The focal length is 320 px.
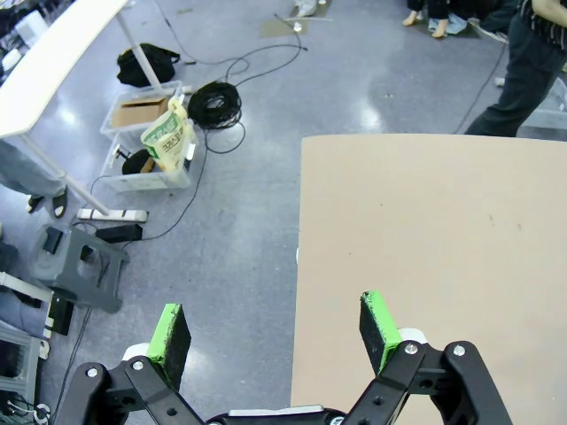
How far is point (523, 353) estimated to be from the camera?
351mm

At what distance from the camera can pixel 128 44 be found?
105.48 inches

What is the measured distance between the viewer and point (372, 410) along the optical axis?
0.234 feet

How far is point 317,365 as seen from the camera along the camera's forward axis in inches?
16.03

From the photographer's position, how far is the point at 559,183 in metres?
0.442

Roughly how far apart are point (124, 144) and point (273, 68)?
1105mm

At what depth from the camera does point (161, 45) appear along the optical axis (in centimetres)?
245.9

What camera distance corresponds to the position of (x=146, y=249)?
63.10 inches

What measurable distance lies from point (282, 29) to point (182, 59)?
0.820m

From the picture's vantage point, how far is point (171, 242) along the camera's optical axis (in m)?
1.593

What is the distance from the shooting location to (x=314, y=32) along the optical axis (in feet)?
7.012

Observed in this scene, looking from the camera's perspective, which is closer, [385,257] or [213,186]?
[385,257]

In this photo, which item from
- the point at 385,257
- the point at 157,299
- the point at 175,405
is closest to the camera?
the point at 175,405

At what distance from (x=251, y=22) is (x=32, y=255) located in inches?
91.88

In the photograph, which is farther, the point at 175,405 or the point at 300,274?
the point at 300,274

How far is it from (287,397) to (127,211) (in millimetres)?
1296

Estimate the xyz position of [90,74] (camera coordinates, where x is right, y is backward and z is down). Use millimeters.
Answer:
(-1921, -2591, -1420)

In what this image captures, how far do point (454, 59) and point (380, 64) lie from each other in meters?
0.563

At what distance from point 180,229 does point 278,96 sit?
0.996 m

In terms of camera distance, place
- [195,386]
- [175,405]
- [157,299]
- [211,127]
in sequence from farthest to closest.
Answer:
[211,127]
[157,299]
[195,386]
[175,405]

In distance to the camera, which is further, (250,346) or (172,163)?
(172,163)

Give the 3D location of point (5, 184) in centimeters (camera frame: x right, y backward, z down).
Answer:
(-202.5, -170.9, -23.6)

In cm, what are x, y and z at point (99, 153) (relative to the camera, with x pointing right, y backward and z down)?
(-132.2, -203.1, -45.7)
